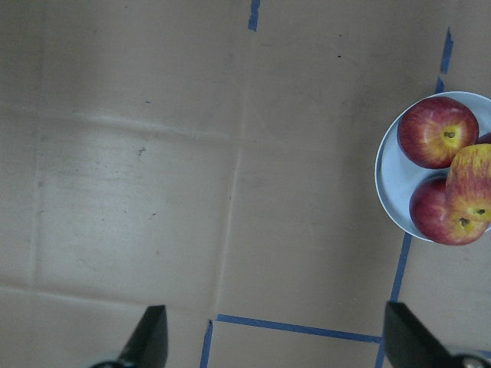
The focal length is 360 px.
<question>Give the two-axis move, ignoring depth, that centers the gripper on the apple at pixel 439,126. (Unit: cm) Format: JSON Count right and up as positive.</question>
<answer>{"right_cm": 18.5, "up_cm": 9.7}</answer>
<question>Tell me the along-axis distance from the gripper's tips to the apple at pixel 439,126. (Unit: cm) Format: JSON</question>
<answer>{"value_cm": 22.1}</answer>
